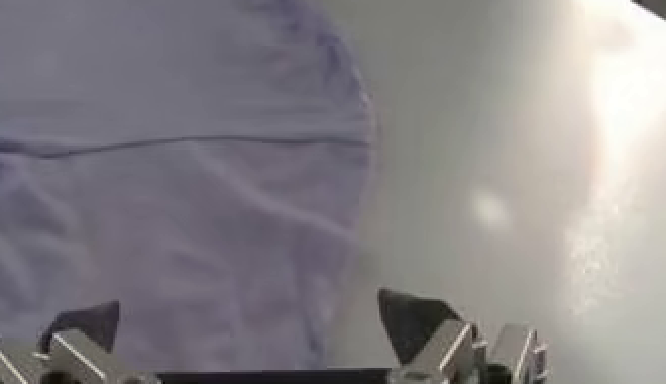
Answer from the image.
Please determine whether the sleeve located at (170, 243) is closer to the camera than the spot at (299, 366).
No.

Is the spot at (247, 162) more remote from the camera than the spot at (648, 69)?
No.

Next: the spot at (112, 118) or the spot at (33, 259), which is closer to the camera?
The spot at (33, 259).

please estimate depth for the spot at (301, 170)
0.321 metres.

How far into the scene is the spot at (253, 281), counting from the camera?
0.254 metres.

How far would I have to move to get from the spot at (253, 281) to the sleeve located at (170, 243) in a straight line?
0.038 metres.

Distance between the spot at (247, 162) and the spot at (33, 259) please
0.114 metres.

